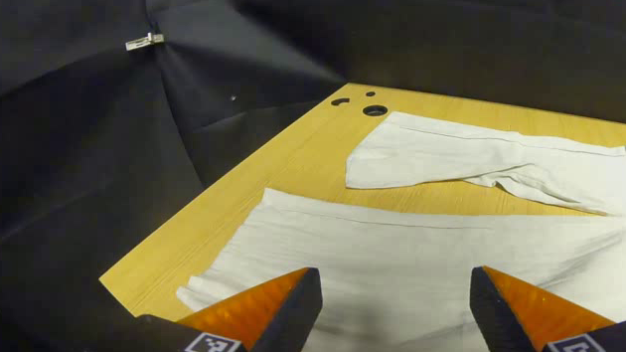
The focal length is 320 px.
camera depth of pixel (x=157, y=43): 67.1 cm
far object the wooden worktop at (x=240, y=185) vs pixel (x=263, y=73): pixel (x=263, y=73)
farther-by pixel (x=607, y=86) vs pixel (x=315, y=343): 10.9 cm
distance from camera to pixel (x=472, y=250): 32.0 cm
